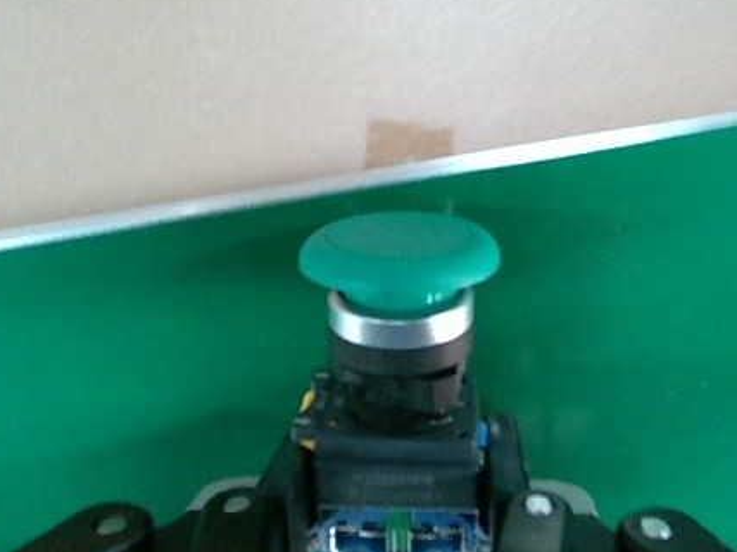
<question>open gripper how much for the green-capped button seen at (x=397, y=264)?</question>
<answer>3.9 cm.</answer>
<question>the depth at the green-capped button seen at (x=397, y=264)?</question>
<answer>12.6 cm.</answer>
